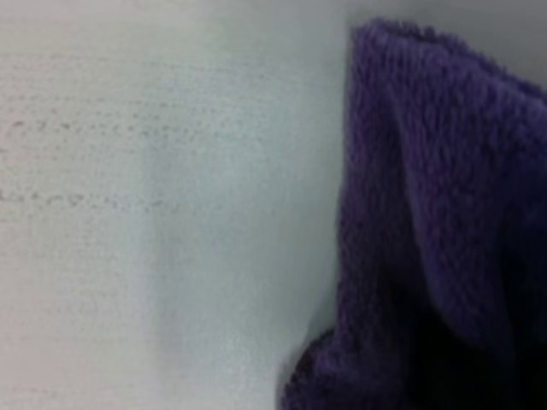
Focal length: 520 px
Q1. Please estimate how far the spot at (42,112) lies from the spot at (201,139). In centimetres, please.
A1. 3.3

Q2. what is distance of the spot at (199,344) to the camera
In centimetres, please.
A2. 12.5

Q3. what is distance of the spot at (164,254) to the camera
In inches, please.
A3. 4.6

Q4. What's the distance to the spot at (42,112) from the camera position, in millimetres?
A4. 108

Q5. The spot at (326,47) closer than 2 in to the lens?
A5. Nope.

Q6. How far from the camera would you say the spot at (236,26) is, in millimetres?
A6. 104

